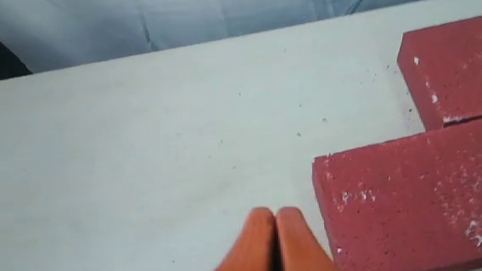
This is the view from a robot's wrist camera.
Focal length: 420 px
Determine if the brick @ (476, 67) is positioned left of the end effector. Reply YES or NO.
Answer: NO.
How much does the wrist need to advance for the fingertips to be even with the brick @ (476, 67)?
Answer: About 32.8 centimetres.
